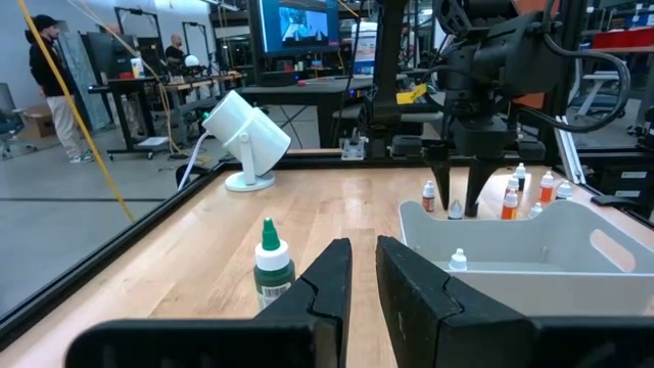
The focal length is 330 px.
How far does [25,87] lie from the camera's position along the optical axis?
3.539 metres

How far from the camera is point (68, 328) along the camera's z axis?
0.991ft

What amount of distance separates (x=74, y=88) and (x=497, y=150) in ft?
12.790

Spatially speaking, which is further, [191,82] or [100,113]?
[100,113]

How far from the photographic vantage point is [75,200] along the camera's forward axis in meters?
2.484

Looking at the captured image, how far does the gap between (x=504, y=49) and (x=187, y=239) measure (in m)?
0.426

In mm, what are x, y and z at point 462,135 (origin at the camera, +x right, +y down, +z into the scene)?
(142, -56, 354)

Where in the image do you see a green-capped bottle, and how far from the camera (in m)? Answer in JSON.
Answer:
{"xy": [273, 265], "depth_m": 0.260}

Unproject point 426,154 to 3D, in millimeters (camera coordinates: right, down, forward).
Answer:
(121, -40, 412)

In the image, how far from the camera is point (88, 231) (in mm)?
2042

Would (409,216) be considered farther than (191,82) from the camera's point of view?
No

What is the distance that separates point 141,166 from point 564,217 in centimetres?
334.6

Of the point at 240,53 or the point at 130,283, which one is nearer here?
the point at 130,283

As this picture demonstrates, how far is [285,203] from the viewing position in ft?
1.764

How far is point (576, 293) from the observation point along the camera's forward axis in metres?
0.261

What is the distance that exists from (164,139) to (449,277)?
12.242ft

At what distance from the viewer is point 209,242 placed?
17.10 inches

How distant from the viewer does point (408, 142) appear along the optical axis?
1.360 feet
